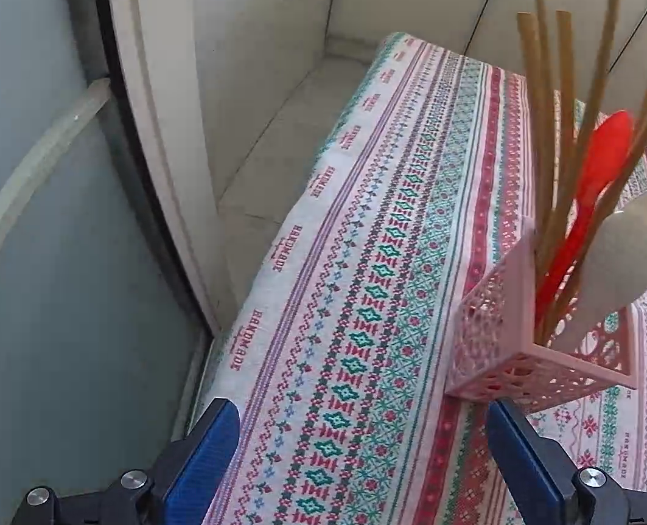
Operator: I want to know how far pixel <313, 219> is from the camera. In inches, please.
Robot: It's about 11.1 inches away.
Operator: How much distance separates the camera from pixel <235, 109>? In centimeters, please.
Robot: Roughly 63.1 centimeters.
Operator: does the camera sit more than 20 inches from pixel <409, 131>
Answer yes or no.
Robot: no
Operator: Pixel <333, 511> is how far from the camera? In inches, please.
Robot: It's about 7.1 inches away.
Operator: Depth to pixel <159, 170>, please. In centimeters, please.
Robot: 23.9 centimeters from the camera.
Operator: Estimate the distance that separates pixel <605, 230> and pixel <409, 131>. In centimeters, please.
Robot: Best guess: 25.9 centimeters.
